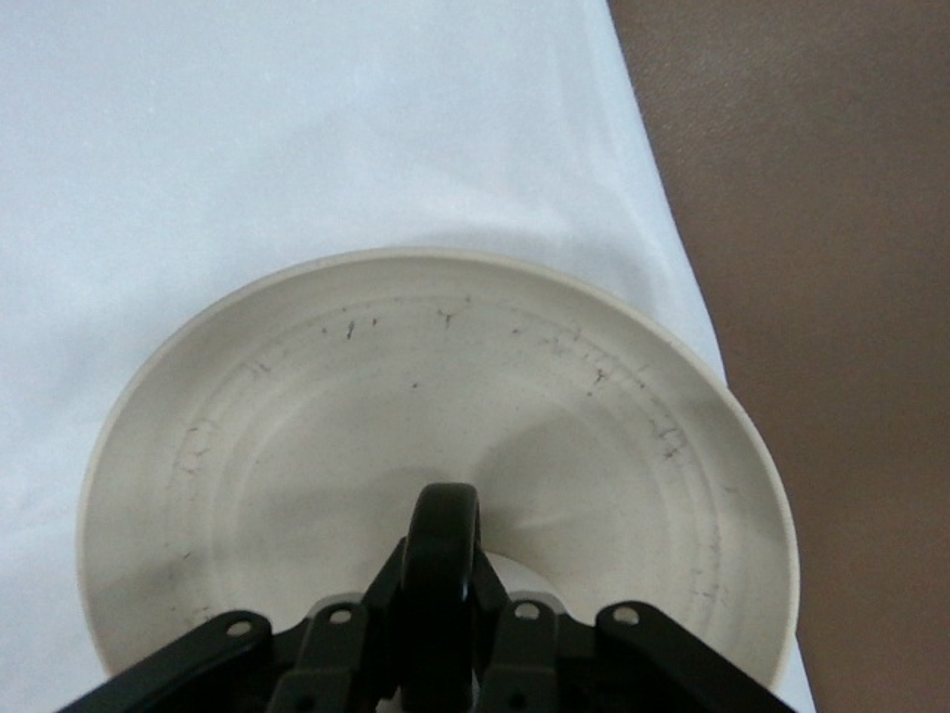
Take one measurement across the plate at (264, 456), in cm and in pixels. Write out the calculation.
Real span: about 21.5 cm
Edge pixels: (94, 457), (775, 469)
Span in the image = sqrt((775 - 94)^2 + (469 - 457)^2) = 681 px
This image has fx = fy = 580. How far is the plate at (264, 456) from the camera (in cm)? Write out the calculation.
Depth = focal length * real span / span in the image = 580 * 21.5 / 681 = 18.3 cm
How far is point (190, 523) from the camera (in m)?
0.204
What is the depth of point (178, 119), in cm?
18.1
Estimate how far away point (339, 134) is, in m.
0.179
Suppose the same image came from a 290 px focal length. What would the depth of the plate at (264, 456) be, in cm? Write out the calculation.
Depth = focal length * real span / span in the image = 290 * 21.5 / 681 = 9.2 cm
